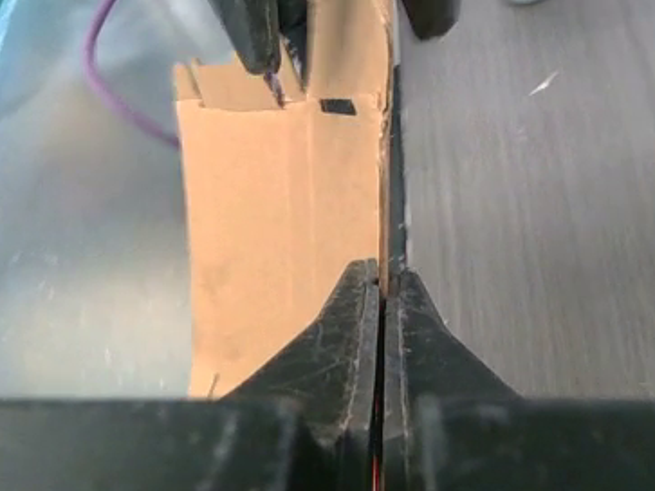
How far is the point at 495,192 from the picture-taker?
0.429 metres

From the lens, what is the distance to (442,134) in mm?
466

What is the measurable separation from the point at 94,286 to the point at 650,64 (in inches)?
16.86

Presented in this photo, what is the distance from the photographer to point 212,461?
0.034 meters

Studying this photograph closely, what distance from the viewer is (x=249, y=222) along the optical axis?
0.953 ft

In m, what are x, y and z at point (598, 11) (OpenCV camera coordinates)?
(0.180, -0.155, 0.446)

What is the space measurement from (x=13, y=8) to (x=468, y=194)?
0.630 metres

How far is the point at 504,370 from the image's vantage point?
0.384 meters

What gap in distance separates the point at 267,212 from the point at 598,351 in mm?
197

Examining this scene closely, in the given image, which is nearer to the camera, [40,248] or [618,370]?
[618,370]

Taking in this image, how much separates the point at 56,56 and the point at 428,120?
0.440 m

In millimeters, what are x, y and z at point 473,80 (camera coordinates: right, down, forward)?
(100, -113, 472)

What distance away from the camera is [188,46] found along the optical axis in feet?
2.079

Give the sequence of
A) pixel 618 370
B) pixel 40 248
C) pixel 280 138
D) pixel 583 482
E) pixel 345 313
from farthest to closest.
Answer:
pixel 40 248 → pixel 618 370 → pixel 280 138 → pixel 345 313 → pixel 583 482

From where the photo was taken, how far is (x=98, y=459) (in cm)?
3.5

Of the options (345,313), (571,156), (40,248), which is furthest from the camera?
(40,248)

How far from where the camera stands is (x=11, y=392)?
557 mm

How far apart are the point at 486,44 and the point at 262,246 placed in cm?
27.3

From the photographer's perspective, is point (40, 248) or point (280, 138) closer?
point (280, 138)

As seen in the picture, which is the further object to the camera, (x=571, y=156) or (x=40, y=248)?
(x=40, y=248)

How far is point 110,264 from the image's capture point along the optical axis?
563 millimetres

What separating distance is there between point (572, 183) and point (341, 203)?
28.5 centimetres

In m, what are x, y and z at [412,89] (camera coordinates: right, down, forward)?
(0.061, -0.111, 0.495)
